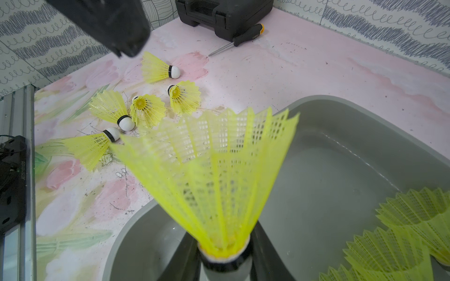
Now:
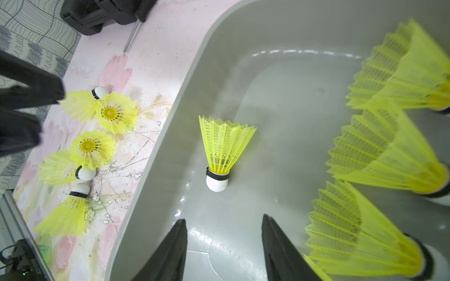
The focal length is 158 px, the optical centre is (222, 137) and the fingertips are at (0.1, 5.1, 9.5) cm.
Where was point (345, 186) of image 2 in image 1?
[356, 278]
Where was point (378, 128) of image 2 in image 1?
[394, 249]
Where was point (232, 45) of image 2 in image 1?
[308, 116]
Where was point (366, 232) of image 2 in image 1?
out of view
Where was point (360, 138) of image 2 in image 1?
[376, 247]
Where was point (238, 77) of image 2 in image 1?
[296, 139]
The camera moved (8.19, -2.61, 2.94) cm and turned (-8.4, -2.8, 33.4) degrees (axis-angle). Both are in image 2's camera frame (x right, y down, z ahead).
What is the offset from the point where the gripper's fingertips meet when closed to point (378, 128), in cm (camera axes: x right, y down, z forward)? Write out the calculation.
In image 1: (394, 249)
Lens distortion: small
With the camera's turn undone = (394, 249) rotated by (8.4, 2.8, -33.4) degrees = (432, 111)
Disparity in x = 432 - 378 = 54 px
Pixels from centre = 432 - 222 = 210 px
Depth = (focal length · move right - pixels from centre · move ahead) / disparity = (158 · 8.19 - 210 · 2.94) / 54 = (1294.02 - 617.4) / 54 = 676.62 / 54 = 12.5 cm
Right of the camera = (x - centre x) · depth / focal length = (378 - 222) · 12.5 / 158 = 12.3 cm
Down from the camera = (y - centre y) · depth / focal length = (128 - 137) · 12.5 / 158 = -0.7 cm
Offset = (right, down, depth) - fingertips = (12.3, -0.7, 12.5) - (0.1, 5.1, 9.5) = (12.2, -5.8, 3.0) cm
Between the fingers? no
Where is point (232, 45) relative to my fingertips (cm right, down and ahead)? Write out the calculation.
In image 1: (308, 116)
Lens distortion: small
With the camera's turn undone = (308, 116) rotated by (8.4, 2.8, -33.4) degrees = (288, 42)
Disparity in x = 288 - 232 = 56 px
Pixels from centre = 288 - 222 = 66 px
Depth = (focal length · move right - pixels from centre · move ahead) / disparity = (158 · 8.19 - 66 · 2.94) / 56 = (1294.02 - 194.04) / 56 = 1099.98 / 56 = 19.6 cm
Right of the camera ≈ 1.2 cm
Down from the camera ≈ -10.7 cm
Offset = (right, down, depth) - fingertips = (1.2, -10.7, 19.6) - (0.1, 5.1, 9.5) = (1.1, -15.8, 10.1) cm
Between the fingers? no
